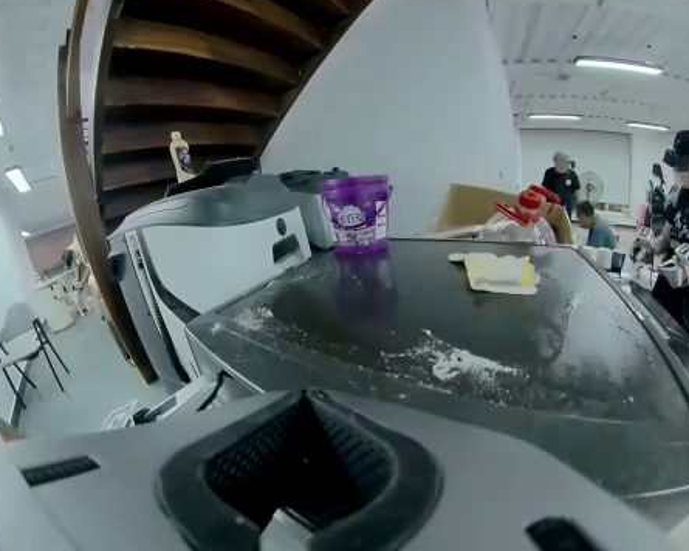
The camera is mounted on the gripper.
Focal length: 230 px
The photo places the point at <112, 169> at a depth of 35.6 inches.
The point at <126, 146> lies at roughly 32.3 inches from the camera.
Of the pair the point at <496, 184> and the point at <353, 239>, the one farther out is the point at <496, 184>.
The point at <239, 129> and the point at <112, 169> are 36.1 inches apart.
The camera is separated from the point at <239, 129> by 56.5 inches.
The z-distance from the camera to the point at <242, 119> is 54.2 inches.
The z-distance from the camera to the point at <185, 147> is 24.5 inches.
